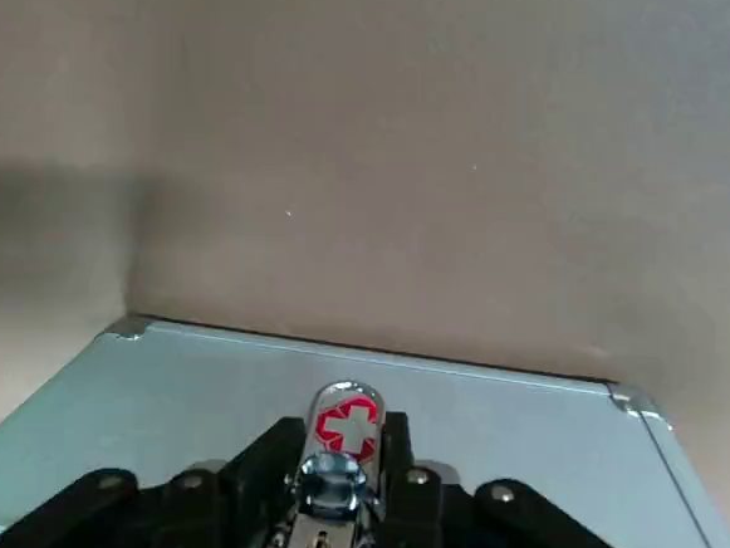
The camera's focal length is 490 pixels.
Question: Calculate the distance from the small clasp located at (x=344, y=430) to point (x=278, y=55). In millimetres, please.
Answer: 133 millimeters

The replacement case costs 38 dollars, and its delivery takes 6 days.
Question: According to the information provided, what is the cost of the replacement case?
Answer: The replacement case costs 38 dollars.

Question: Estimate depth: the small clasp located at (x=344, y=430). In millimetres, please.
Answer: 164 millimeters

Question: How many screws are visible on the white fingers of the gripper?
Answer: The fingers are black, not white.

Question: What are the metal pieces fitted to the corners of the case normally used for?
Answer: Protecting the corners from damage

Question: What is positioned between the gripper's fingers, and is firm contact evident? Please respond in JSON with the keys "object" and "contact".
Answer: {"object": "shiny metal latch with a red cross-shaped emblem", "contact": "unclear"}

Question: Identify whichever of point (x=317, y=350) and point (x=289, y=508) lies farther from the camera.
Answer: Point (x=317, y=350)

